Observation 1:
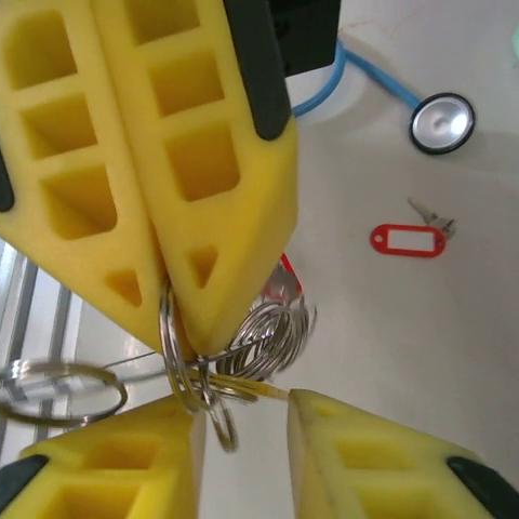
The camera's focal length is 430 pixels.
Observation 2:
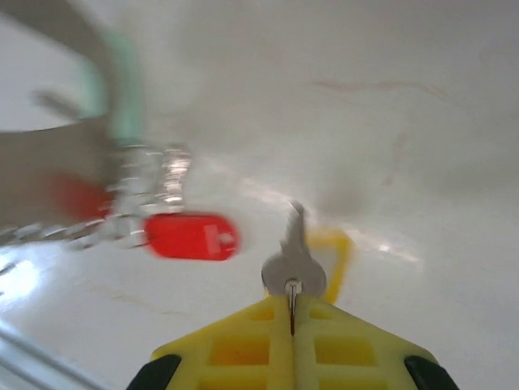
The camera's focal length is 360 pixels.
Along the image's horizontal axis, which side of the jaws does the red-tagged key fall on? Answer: left
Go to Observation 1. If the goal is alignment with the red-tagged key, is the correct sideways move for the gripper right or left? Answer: right
